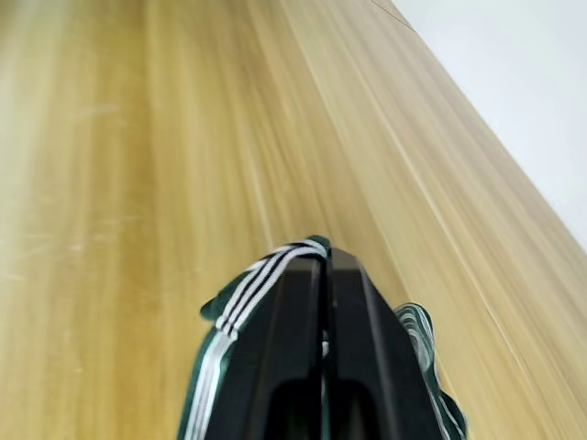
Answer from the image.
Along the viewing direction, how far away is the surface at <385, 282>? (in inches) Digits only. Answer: 10.9
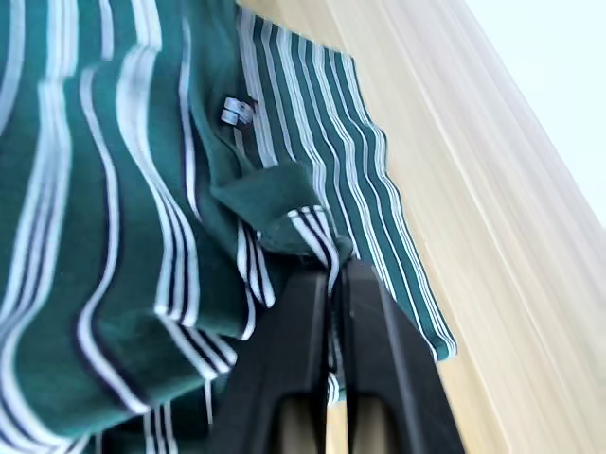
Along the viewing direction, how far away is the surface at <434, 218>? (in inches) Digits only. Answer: 11.4
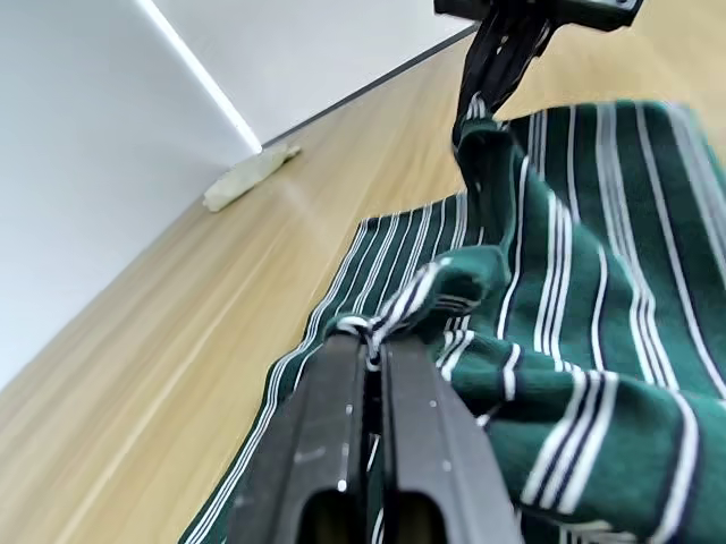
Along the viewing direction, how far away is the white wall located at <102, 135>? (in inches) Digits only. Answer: 27.1
